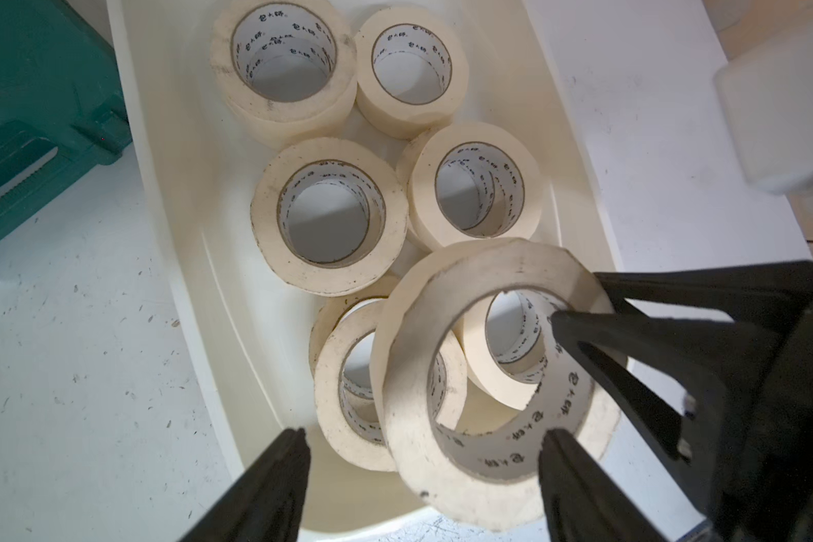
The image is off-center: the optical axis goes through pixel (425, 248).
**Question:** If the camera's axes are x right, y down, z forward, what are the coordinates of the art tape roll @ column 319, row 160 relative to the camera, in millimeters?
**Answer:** (-82, -65, 267)

